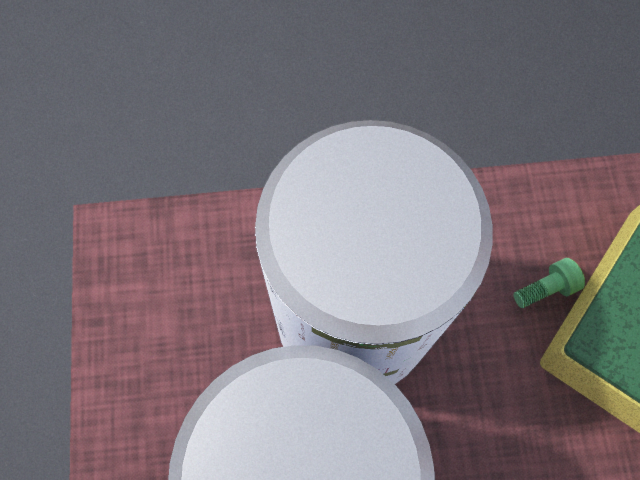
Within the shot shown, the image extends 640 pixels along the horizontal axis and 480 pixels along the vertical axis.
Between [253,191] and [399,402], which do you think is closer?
[399,402]

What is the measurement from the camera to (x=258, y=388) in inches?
6.97

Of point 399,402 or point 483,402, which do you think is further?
point 483,402

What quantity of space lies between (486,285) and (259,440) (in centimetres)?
16.8

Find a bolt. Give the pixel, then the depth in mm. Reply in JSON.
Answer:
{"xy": [556, 281], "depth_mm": 301}

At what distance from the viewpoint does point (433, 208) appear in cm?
19.3

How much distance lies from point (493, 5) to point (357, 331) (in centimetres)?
121.8

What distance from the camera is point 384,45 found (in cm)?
124.7

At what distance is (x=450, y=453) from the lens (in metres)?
0.289

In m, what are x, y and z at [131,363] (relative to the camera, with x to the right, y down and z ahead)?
(-0.081, 0.053, 0.301)

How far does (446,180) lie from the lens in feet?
0.642

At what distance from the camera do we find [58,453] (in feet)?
3.347

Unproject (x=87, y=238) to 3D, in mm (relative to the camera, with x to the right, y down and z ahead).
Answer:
(-105, -1, 319)

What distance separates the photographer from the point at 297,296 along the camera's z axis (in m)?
0.186

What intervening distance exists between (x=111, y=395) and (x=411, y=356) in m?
0.141

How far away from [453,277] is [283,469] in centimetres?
6.6

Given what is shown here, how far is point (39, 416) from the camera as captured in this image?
103.7cm

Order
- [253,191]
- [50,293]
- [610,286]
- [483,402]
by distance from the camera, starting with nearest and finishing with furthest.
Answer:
[610,286] → [483,402] → [253,191] → [50,293]
